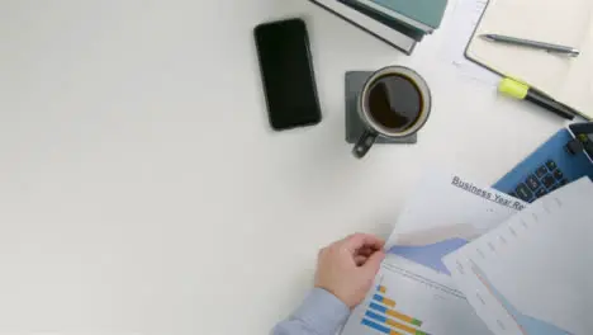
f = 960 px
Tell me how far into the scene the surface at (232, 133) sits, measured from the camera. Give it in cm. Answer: ~129 cm
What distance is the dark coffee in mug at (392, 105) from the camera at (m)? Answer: ~1.23 m
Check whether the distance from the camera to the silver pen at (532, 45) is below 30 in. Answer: no
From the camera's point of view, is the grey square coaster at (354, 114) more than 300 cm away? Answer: no
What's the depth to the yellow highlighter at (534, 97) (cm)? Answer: ~126 cm
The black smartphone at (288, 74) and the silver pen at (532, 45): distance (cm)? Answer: ~32 cm
